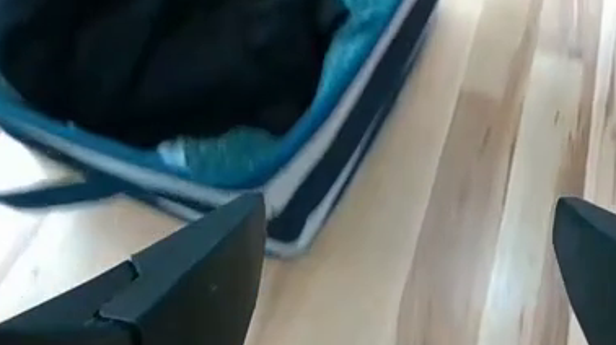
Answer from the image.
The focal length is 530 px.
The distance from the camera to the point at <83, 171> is 25.4cm.
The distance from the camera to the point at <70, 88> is 28.7cm.
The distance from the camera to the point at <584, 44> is 35.9cm.
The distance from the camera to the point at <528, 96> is 34.4cm.
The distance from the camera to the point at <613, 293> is 8.2cm.
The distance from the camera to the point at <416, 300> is 28.9cm.
